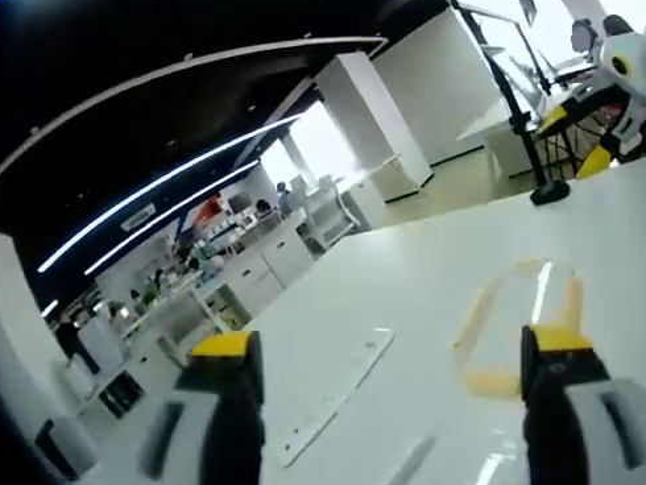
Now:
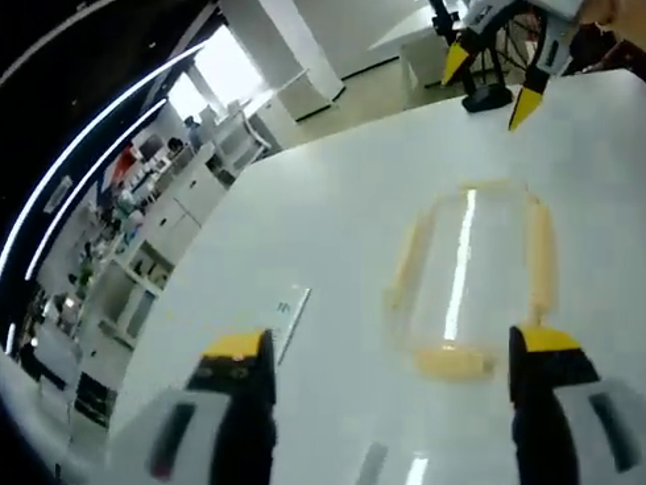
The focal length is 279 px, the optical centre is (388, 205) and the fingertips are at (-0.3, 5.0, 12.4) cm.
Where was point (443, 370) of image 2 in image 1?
[490, 389]
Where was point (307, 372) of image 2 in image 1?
[382, 391]
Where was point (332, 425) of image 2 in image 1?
[394, 426]
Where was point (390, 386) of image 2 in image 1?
[448, 400]
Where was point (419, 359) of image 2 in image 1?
[473, 382]
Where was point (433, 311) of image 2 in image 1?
[488, 348]
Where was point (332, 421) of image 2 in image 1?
[395, 423]
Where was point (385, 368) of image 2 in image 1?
[446, 387]
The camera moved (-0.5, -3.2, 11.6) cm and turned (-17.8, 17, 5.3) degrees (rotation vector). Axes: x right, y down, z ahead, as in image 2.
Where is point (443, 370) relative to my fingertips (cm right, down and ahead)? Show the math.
Same point in image 1: (490, 389)
Lens distortion: too large to triangulate
Estimated depth: about 20.6 cm
Right of the camera: about 4.8 cm
Down from the camera: about 14.3 cm
From the fingertips = (right, down, depth) - fingertips = (4.8, 14.3, 20.6) - (-0.3, 5.0, 12.4) = (5.1, 9.3, 8.2) cm
Between the fingers? no
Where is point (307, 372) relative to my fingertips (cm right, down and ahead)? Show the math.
Same point in image 1: (382, 391)
Lens distortion: too large to triangulate
Estimated depth: about 25.7 cm
Right of the camera: about -8.9 cm
Down from the camera: about 18.4 cm
From the fingertips = (right, down, depth) - fingertips = (-8.9, 18.4, 25.7) - (-0.3, 5.0, 12.4) = (-8.6, 13.4, 13.3) cm
Between the fingers? no
